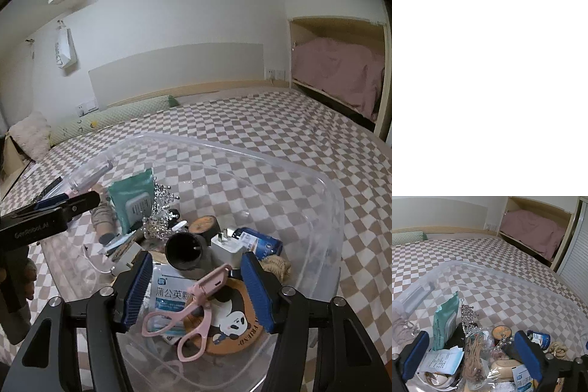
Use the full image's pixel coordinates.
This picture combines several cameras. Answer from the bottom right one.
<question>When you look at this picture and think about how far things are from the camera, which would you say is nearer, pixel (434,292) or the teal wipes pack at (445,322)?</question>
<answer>The teal wipes pack at (445,322).</answer>
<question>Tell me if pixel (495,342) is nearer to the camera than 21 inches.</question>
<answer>Yes.</answer>
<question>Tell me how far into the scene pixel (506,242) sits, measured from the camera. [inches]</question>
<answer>Roughly 50.6 inches.</answer>
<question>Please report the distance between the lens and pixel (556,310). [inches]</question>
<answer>Roughly 22.3 inches.</answer>
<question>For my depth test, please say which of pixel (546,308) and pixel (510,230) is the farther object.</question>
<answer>Pixel (510,230).</answer>
